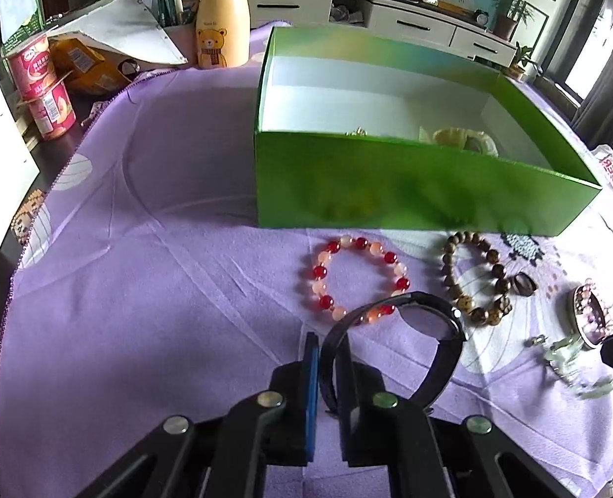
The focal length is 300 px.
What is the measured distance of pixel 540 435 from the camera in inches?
4.82

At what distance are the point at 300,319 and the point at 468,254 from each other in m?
0.129

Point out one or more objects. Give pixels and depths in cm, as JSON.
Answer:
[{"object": "black watch", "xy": [403, 341], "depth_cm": 15.9}, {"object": "green box", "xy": [403, 187], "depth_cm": 16.6}]

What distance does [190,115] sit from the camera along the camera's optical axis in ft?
0.856

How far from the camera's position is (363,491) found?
0.111 m

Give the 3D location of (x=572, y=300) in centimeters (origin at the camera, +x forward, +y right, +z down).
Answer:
(17.6, 21.8, 4.0)

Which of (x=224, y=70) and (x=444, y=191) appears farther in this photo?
(x=224, y=70)

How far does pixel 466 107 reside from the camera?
1.051ft

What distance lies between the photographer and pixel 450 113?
31.3 centimetres

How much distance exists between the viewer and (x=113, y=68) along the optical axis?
26.1 centimetres

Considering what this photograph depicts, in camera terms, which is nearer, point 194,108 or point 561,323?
point 561,323

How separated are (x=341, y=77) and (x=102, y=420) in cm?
36.2

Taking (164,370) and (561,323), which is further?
(561,323)

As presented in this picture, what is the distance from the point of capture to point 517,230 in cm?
21.0

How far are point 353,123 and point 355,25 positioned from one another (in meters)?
1.768

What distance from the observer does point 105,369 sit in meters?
0.131

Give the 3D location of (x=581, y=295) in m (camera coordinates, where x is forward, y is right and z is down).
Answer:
(0.178, 0.235, 0.036)

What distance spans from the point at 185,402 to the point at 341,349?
0.087m
